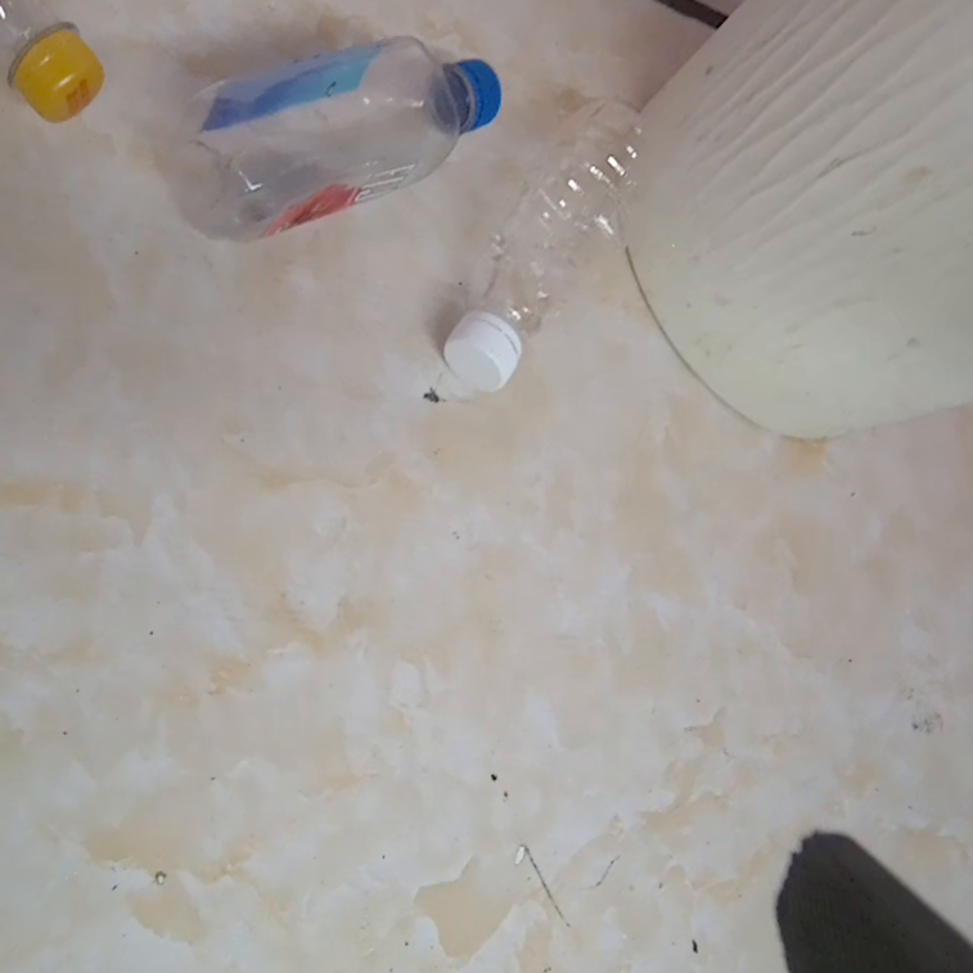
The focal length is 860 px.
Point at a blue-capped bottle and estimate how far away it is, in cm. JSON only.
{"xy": [267, 125], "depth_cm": 33.7}
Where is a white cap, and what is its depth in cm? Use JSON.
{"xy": [481, 350], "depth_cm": 37.6}
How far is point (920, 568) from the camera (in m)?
0.508
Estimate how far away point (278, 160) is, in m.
0.343
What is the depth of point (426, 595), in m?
0.362
